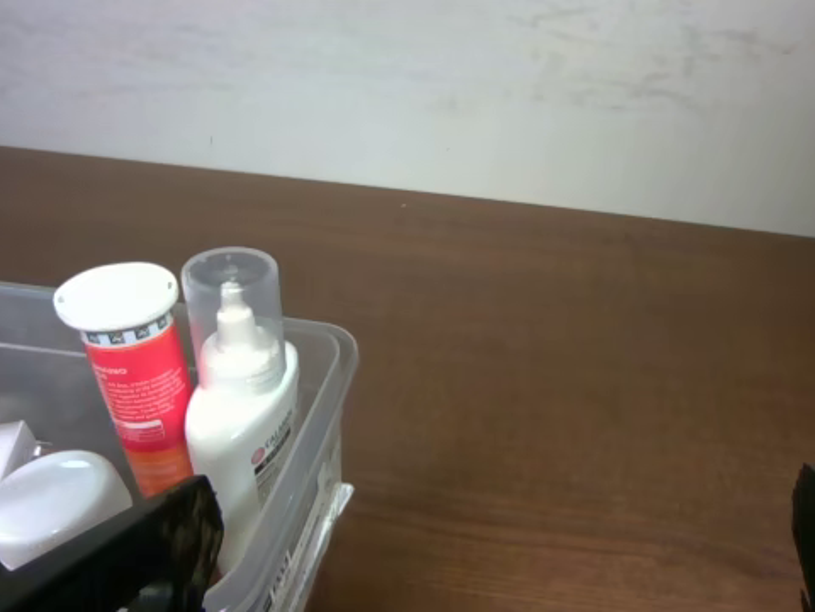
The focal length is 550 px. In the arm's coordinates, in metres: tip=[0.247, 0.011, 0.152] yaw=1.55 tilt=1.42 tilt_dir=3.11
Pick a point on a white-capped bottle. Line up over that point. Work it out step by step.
White-capped bottle: at (241, 408)
Going straight down, the gripper lands: below the image
Error right in the image ≈ -0.081 m
Error up in the image ≈ 0.079 m
Image right, in the arm's axes = (cos(yaw), sin(yaw)) = (cos(1.55), sin(1.55)) = (0.021, 1.000)
Image up, in the arm's axes = (-sin(yaw), cos(yaw)) = (-1.000, 0.021)
Move = error right × image right + error up × image up = -0.081 × (0.021, 1.000) + 0.079 × (-1.000, 0.021) = (-0.081, -0.079) m
Target = tip + move = (0.247, 0.011) + (-0.081, -0.079) = (0.166, -0.068) m
Distance to move = √((-0.081)² + (-0.079)²) = 0.113 m
Lined up to begin with (within 0.02 m)? 0.113 ≥ 0.02, so no
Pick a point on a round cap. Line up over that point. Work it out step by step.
Round cap: at (118, 296)
Going straight down, the gripper lands: below the image
Error right in the image ≈ -0.117 m
Error up in the image ≈ 0.087 m
Image right, in the arm's axes = (cos(yaw), sin(yaw)) = (cos(1.55), sin(1.55)) = (0.021, 1.000)
Image up, in the arm's axes = (-sin(yaw), cos(yaw)) = (-1.000, 0.021)
Move = error right × image right + error up × image up = -0.117 × (0.021, 1.000) + 0.087 × (-1.000, 0.021) = (-0.089, -0.115) m
Target = tip + move = (0.247, 0.011) + (-0.089, -0.115) = (0.158, -0.104) m
Distance to move = √((-0.089)² + (-0.115)²) = 0.145 m
Lined up to begin with (within 0.02 m)? 0.145 ≥ 0.02, so no
